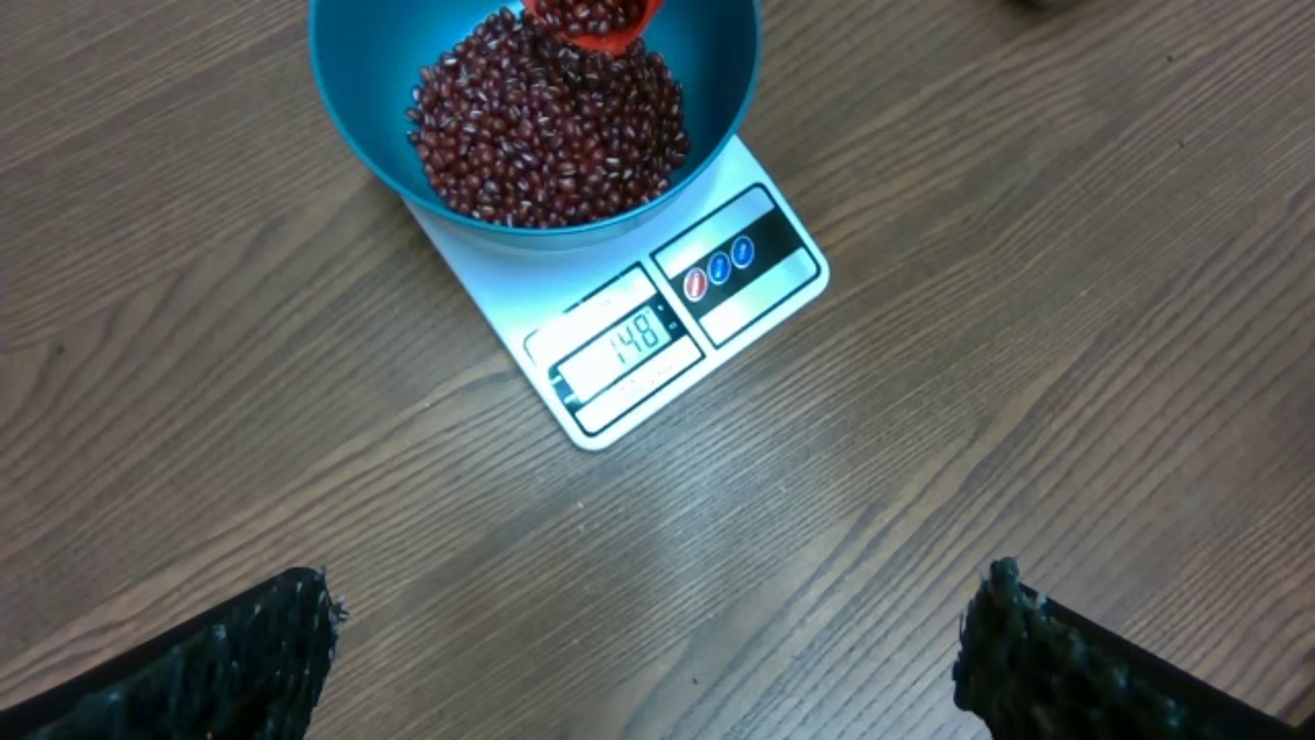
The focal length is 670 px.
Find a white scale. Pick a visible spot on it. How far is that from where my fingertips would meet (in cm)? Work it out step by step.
Where the fingertips would meet: at (652, 609), depth ≈ 9.5 cm
White scale: at (623, 315), depth ≈ 31.5 cm
Ahead = object depth - fingertip depth = 31.5 - 9.5 = 22.0 cm
Right of the fingertips ≈ -1.6 cm
Down from the fingertips ≈ -6.0 cm
Distance = sqrt(ahead^2 + right^2 + down^2) = sqrt(22.0^2 + (-1.6)^2 + (-6.0)^2) = 22.9 cm
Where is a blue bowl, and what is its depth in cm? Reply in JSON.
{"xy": [377, 38], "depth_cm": 27.4}
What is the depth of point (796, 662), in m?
0.31
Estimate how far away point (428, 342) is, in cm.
32.5
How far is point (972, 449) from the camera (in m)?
0.34
